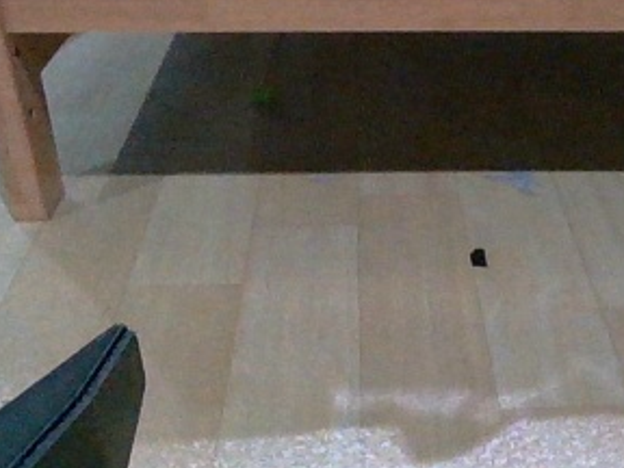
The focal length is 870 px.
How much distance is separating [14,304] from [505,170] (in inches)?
23.88

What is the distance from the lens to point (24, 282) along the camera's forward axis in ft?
3.17

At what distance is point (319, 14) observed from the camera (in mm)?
864

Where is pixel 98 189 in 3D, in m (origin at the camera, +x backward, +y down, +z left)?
(-1.111, -0.057, 0.263)

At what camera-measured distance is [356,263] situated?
3.180 feet

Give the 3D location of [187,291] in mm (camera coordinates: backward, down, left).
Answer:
(-939, 60, 129)

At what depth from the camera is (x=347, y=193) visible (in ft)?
3.55

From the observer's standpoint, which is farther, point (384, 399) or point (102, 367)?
point (384, 399)

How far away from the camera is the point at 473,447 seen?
74.8 centimetres

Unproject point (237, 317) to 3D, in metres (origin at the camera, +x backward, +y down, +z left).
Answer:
(-0.901, 0.084, 0.074)

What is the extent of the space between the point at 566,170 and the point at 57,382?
1.08m

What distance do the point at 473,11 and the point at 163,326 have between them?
1.453ft

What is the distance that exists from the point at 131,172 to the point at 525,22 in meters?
0.55

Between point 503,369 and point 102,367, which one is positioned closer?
point 102,367

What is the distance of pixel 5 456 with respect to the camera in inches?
3.18

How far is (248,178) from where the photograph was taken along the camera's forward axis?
1.12 meters

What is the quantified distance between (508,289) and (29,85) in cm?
56.1

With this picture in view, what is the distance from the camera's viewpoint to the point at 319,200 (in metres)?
1.08

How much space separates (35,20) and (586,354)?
2.097 feet

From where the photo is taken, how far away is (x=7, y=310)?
3.034 feet

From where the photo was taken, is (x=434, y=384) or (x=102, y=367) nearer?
(x=102, y=367)
